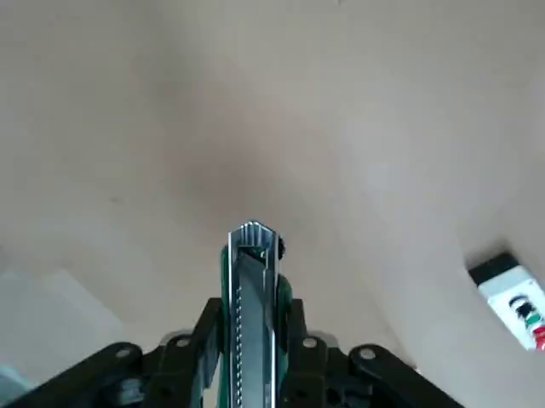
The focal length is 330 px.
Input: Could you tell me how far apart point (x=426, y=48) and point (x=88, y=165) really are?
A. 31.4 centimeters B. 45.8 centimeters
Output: B
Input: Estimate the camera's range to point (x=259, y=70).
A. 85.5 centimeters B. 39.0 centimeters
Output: B
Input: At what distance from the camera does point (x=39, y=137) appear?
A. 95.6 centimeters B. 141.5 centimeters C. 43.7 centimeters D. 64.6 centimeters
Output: C
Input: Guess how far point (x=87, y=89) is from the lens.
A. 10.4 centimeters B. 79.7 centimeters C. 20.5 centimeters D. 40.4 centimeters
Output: D
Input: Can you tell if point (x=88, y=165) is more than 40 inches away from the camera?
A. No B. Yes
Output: A
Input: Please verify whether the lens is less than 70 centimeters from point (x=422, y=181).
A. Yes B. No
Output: A
